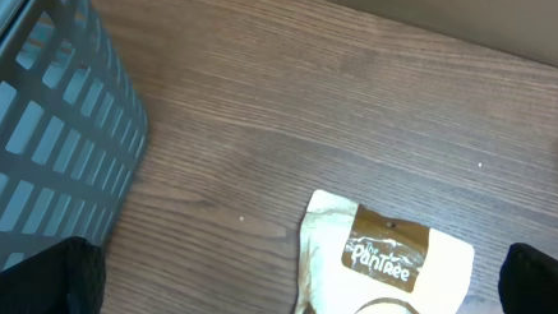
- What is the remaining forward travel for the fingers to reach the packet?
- 19.5 cm or so.
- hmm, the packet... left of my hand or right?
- right
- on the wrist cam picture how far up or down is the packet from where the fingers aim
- That's 20.6 cm down, gripper frame.
